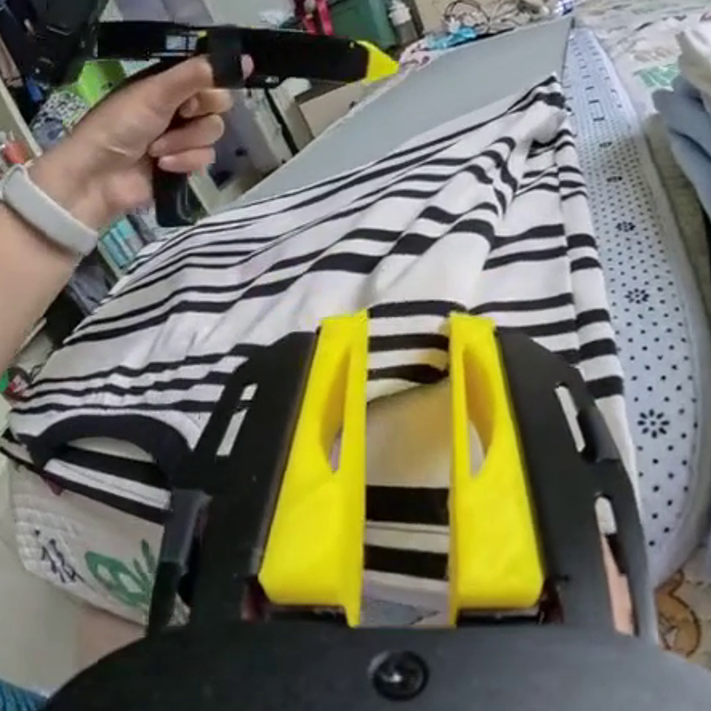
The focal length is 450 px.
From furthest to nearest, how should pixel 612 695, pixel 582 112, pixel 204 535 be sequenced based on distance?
pixel 582 112
pixel 204 535
pixel 612 695

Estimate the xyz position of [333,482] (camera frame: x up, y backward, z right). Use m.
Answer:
(-0.022, -0.077, -0.004)

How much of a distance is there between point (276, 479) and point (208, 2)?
2855mm

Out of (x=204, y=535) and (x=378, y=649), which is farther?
(x=204, y=535)

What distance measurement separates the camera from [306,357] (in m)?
0.104

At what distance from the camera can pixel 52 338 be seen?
2.099 metres

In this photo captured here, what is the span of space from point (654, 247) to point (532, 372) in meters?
0.152

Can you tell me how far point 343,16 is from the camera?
162.9cm

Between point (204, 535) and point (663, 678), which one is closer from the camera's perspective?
point (663, 678)

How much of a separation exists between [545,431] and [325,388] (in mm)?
46

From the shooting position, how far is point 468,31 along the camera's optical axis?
132.9 centimetres

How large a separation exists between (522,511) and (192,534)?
0.181 ft

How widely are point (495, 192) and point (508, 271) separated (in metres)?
0.062

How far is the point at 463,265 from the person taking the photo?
18.3 centimetres

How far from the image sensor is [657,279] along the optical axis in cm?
17.1

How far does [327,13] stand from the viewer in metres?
1.608

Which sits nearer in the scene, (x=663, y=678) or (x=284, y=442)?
(x=663, y=678)

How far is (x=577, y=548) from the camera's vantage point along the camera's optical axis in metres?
0.061

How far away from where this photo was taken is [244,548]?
0.221 ft

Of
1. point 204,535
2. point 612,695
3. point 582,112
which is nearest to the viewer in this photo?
point 612,695

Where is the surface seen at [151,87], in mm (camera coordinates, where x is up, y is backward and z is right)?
(141, -205, -114)

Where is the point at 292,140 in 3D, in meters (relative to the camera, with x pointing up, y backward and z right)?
(1.029, -2.014, -0.323)

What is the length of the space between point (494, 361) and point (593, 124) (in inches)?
13.11
